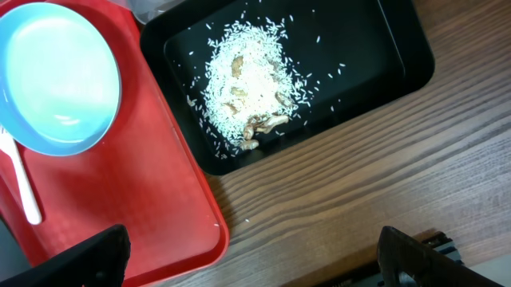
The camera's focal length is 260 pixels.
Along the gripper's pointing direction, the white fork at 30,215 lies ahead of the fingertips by 21.8 centimeters.
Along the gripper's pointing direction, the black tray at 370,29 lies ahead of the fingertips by 24.4 centimeters.
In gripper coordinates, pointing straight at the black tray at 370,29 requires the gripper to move up.
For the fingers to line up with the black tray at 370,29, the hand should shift 12.9 centimeters to the right.
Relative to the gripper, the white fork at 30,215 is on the left.
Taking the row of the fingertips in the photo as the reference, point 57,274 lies below it.
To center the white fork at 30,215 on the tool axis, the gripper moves 32.1 centimeters to the left and 17.7 centimeters down.
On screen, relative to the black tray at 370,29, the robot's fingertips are lower.
